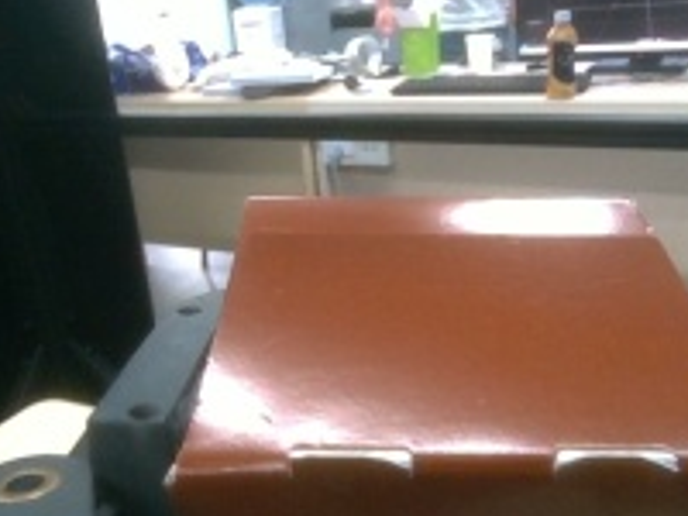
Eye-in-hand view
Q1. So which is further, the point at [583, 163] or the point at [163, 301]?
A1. Looks like the point at [163, 301].

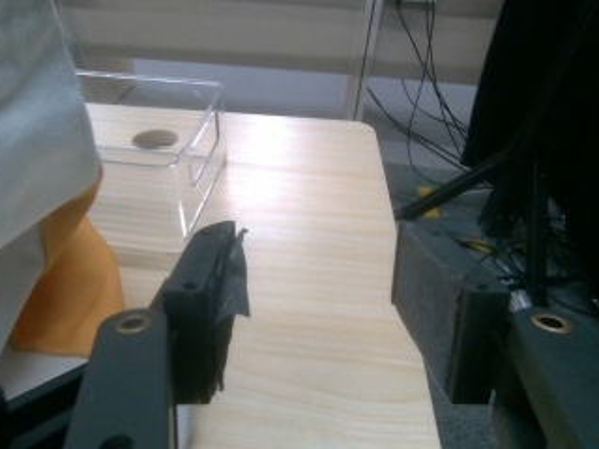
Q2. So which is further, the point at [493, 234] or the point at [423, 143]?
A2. Looks like the point at [423, 143].

